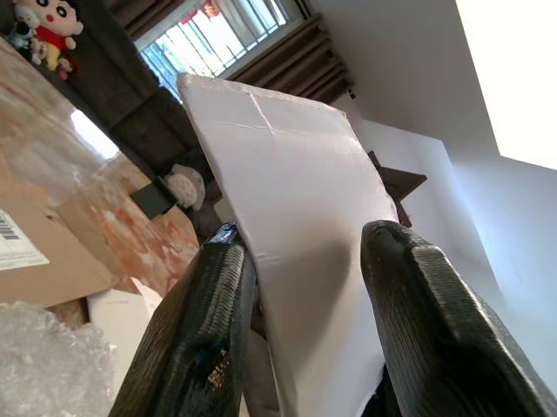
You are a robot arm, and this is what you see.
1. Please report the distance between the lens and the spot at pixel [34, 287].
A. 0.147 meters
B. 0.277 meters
B
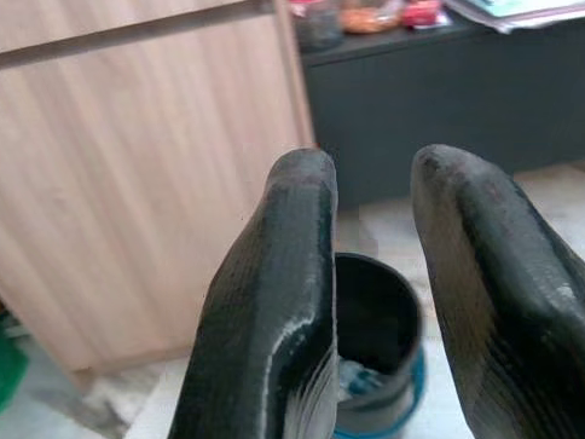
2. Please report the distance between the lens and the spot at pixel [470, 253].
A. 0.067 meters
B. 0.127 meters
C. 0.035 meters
A
